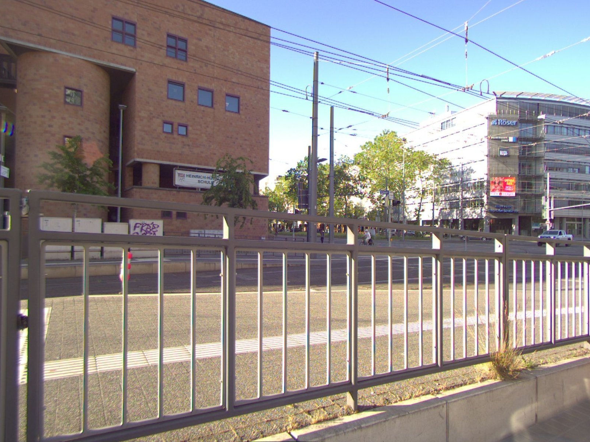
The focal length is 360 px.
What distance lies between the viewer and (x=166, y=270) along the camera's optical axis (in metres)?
10.9

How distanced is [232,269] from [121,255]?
4249 mm

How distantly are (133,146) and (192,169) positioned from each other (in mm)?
4917

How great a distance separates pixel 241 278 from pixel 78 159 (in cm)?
1647

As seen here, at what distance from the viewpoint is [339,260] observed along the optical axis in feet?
49.9

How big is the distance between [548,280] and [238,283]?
6.58 meters

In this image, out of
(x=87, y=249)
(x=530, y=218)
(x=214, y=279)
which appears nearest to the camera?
(x=214, y=279)

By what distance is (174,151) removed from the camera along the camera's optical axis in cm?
2935

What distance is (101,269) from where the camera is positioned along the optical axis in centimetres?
996

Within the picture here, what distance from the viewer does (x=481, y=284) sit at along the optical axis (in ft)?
30.0

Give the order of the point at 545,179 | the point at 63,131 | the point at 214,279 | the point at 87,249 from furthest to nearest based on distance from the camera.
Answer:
the point at 545,179
the point at 63,131
the point at 87,249
the point at 214,279

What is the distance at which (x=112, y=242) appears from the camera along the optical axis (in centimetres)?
1261

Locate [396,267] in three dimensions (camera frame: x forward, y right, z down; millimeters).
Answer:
(13143, 3640, 1602)

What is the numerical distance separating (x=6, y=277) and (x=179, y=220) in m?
21.0

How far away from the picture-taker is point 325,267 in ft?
40.7

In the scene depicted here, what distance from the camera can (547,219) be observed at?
7052 centimetres

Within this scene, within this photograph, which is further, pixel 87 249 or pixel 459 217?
pixel 459 217

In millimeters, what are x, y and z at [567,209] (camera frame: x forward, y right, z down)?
(69220, 50505, -2020)

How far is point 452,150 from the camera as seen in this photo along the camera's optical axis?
75.2m

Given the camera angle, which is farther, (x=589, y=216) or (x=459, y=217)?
(x=589, y=216)

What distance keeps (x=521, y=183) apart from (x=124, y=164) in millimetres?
66141

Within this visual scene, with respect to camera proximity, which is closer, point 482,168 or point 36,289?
point 36,289

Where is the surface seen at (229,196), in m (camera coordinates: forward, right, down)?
(25.72, -4.65, -1.69)
